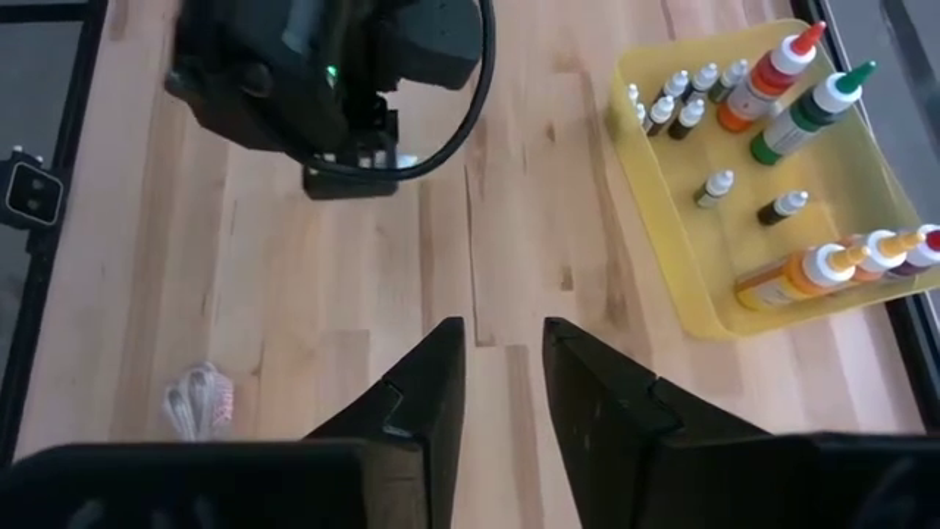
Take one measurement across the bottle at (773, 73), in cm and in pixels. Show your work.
Physical span ≈ 3.1 cm
Edge pixels: (760, 61), (788, 87)
Apparent span = sqrt((788 - 760)^2 + (87 - 61)^2) = 38 px
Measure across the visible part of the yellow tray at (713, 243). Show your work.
Physical span ≈ 21.7 cm
Edge pixels: (644, 221), (869, 135)
Apparent span = sqrt((869 - 644)^2 + (221 - 135)^2) = 241 px
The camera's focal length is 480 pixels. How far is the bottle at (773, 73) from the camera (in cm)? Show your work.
Distance from the camera = focal length * physical span / apparent span = 480 * 3.1 / 38 = 39.2 cm
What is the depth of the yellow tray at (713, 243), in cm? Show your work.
Distance from the camera = focal length * physical span / apparent span = 480 * 21.7 / 241 = 43.2 cm
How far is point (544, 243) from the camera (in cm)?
42.7
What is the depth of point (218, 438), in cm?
35.5
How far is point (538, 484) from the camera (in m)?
0.369
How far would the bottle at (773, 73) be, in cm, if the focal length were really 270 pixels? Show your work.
Distance from the camera = focal length * physical span / apparent span = 270 * 3.1 / 38 = 22.0 cm
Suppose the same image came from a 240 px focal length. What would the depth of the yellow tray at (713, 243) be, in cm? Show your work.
Distance from the camera = focal length * physical span / apparent span = 240 * 21.7 / 241 = 21.6 cm
